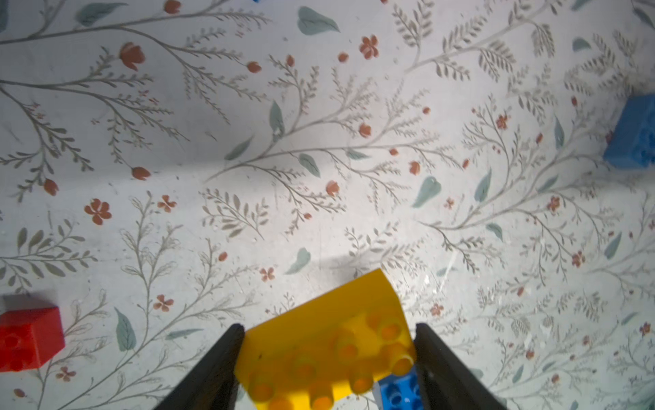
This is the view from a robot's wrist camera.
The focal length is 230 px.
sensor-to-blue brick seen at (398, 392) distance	14.0 cm
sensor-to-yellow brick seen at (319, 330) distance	8.3 cm
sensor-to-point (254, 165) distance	18.2 cm
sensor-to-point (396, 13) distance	18.6 cm
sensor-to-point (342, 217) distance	20.2 cm
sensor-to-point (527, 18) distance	20.7 cm
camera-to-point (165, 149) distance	16.9 cm
